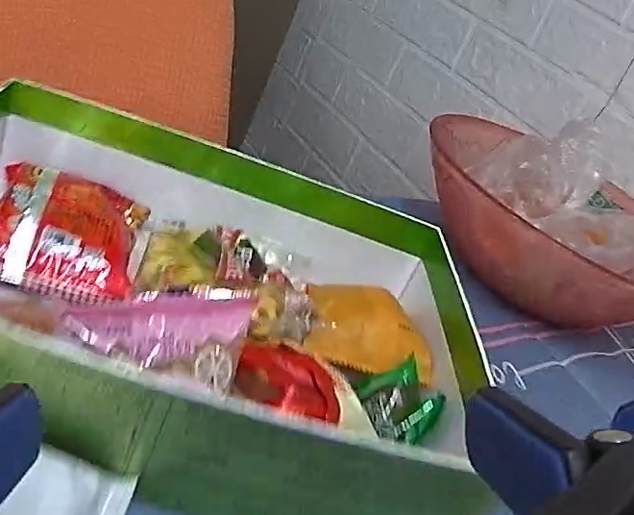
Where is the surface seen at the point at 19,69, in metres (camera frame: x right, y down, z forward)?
(-0.277, -0.176, 0.614)

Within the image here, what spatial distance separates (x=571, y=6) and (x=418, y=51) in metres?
0.233

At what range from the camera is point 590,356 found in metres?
0.510

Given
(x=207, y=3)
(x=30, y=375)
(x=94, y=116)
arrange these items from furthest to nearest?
(x=207, y=3) > (x=94, y=116) > (x=30, y=375)

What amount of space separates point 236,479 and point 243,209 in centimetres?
19.7

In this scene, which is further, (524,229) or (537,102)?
(537,102)

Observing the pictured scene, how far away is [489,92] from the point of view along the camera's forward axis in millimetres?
785

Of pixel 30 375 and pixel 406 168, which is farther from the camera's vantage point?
pixel 406 168

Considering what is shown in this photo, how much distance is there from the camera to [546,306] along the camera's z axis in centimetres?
49.8

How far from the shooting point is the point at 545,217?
0.506 metres

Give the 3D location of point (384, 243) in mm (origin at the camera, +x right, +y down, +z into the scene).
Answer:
(41, -8, 428)

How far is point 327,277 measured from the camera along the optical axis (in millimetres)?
435

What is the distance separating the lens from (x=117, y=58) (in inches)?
26.24

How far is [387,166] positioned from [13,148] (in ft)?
1.963

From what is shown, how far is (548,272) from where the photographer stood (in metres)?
0.463

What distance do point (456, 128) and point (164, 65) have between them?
0.308 meters

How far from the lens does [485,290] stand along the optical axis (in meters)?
0.532

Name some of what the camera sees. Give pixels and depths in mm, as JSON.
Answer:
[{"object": "green box", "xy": [293, 466], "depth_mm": 248}]
